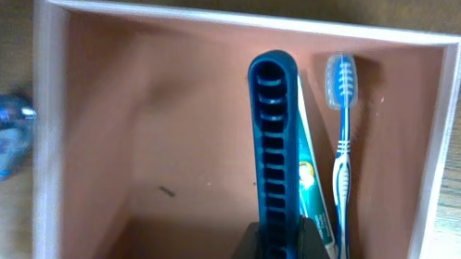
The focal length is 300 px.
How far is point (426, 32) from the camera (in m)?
0.216
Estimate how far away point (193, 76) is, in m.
0.234
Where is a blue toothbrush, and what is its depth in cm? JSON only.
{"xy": [340, 69], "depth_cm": 20.3}
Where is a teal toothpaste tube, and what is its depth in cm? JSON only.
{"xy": [312, 203], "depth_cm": 21.4}
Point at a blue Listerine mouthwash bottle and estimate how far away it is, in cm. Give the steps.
Location: (5, 115)
Edges: (4, 95), (4, 178)
Span in the image = 178 − 95 = 83 px
Actual span ≈ 7.0 cm
Distance from the camera = focal length × actual span ÷ span in the image = 300 × 7.0 ÷ 83 = 25.3 cm
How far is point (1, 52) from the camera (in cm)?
24.7
